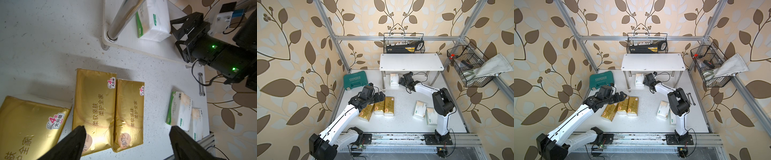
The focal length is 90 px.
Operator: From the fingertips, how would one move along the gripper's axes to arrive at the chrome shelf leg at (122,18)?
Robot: Left by 1.0 centimeters, then up by 10.8 centimeters, then forward by 12.5 centimeters
